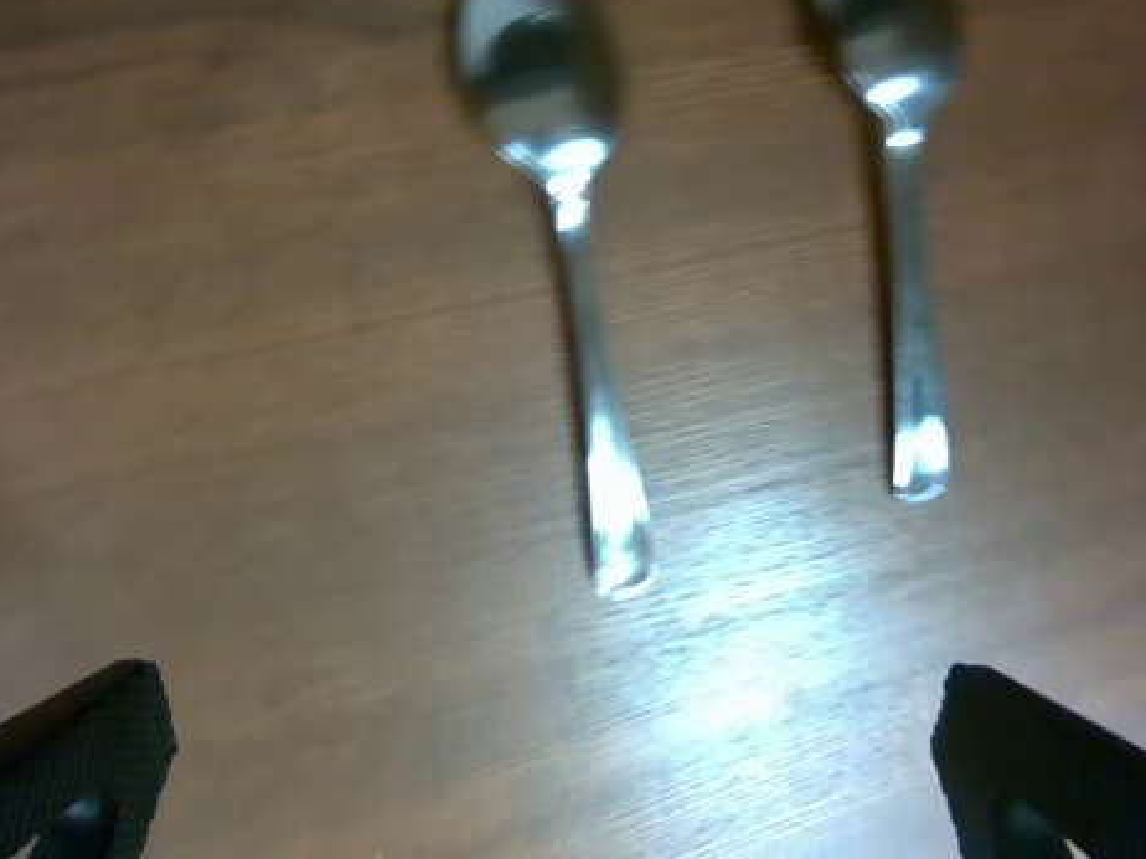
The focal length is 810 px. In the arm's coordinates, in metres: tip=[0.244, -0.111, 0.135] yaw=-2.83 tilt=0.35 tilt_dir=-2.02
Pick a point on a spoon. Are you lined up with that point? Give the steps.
Spoon: pixel (537, 68)
Spot straight below the gripper: (423, 443)
Gap right in the image: about 0.031 m
Gap up in the image: about 0.102 m
Image right, in the arm's axes = (cos(yaw), sin(yaw)) = (cos(-2.83), sin(-2.83)) = (-0.952, -0.307)
Image up, in the arm's axes = (-sin(yaw), cos(yaw)) = (0.307, -0.952)
Move = gap right * image right + gap up * image up = 0.031 * (-0.952, -0.307) + 0.102 * (0.307, -0.952) = (0.002, -0.107) m
New position = tip + move = (0.244, -0.111) + (0.002, -0.107) = (0.246, -0.218) m
Distance to move = sqrt(0.002^2 + (-0.107)^2) = 0.107 m
Lined up (within 0.02 m)? 0.107 >= 0.02, so no
